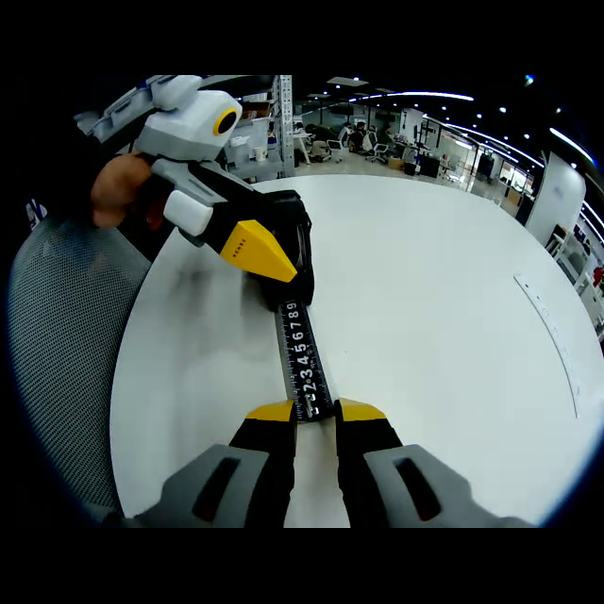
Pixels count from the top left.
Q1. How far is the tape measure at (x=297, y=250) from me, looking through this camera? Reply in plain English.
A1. 5.5 in, roughly.

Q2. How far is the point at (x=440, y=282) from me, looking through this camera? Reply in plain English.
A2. It's about 7.6 in away.

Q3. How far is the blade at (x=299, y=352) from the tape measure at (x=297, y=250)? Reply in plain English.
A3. I'd say 2.9 in.

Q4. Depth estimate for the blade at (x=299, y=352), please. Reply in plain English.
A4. It's about 5.5 in away.

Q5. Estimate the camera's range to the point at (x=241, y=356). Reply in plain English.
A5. 5.8 in, roughly.

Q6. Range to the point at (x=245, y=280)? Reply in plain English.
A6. Depth: 7.9 in.

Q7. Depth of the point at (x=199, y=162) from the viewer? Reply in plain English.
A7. Approximately 5.0 in.

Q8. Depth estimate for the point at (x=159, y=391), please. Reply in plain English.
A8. That's 4.9 in.

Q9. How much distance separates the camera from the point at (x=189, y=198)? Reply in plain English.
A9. That's 3.7 in.

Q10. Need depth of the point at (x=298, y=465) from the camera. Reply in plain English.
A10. It's 3.8 in away.

